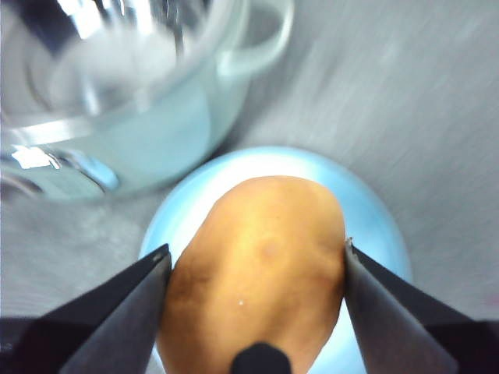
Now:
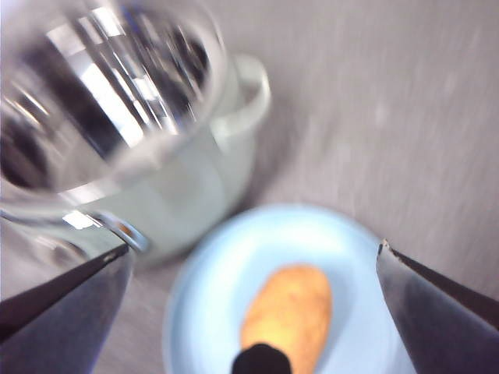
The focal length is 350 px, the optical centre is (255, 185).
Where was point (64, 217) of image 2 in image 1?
[13, 154]
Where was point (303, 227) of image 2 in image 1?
[296, 173]
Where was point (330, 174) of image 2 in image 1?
[328, 113]
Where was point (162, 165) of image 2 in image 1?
[152, 100]
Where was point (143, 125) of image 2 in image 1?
[106, 16]
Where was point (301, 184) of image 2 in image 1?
[296, 120]
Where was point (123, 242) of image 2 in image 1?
[93, 183]
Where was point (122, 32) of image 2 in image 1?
out of view
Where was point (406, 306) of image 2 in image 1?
on the gripper
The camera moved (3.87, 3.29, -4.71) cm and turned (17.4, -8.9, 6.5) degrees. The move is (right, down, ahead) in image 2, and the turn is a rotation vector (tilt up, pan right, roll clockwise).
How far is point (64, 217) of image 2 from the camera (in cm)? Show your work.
Match in image 1: (13, 154)
Lens distortion: small
Without the rotation = (13, 154) rotated by (-17.4, 8.9, -6.5) degrees = (85, 283)
Shift in y = 283 - 217 = 66 px
Pixels from centre = 283 - 185 = 98 px
Depth = (focal length * move down - pixels from centre * move ahead) / shift = (350 * 3.29 - 98 * (-4.71)) / 66 = (1151.5 - (-461.58)) / 66 = 1613.08 / 66 = 24.4 cm
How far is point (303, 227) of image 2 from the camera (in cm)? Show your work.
Match in image 1: (296, 173)
Lens distortion: small
Without the rotation = (296, 173) rotated by (-17.4, 8.9, -6.5) degrees = (360, 275)
Shift in x = 360 - 303 = 57 px
Pixels from centre = 360 - 255 = 105 px
Depth = (focal length * move right - pixels from centre * move ahead) / shift = (350 * 3.87 - 105 * (-4.71)) / 57 = (1354.5 - (-494.55)) / 57 = 1849.05 / 57 = 32.4 cm
